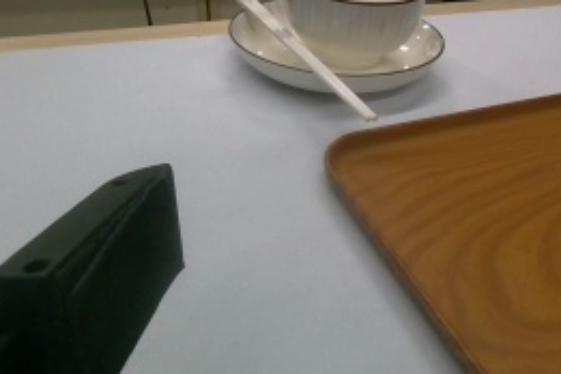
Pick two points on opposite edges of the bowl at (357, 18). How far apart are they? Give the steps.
True size ~ 9.9 cm
Edges: (288, 12), (417, 23)
Apparent size = sqrt((417 - 288)**2 + (23 - 12)**2) = 129 px
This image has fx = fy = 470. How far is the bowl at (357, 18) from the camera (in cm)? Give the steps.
Depth = focal length * true size / apparent size = 470 * 9.9 / 129 = 36.1 cm
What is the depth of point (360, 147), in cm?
29.3
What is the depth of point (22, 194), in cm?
23.7
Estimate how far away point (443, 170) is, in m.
0.283
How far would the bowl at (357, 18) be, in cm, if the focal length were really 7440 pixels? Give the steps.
Depth = focal length * true size / apparent size = 7440 * 9.9 / 129 = 571.0 cm
